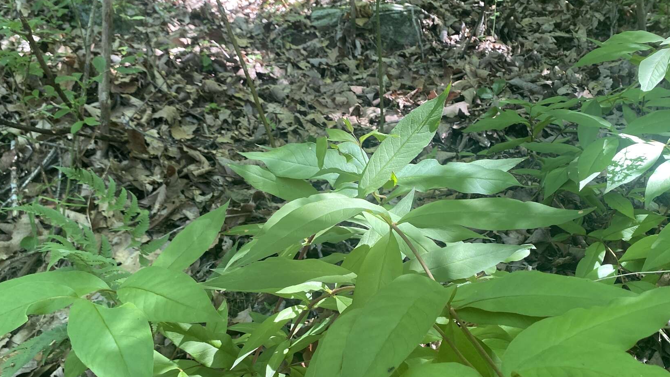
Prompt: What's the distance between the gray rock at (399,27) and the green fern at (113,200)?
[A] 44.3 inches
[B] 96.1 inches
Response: A

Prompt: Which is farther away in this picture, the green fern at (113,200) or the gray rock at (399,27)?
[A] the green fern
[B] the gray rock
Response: B

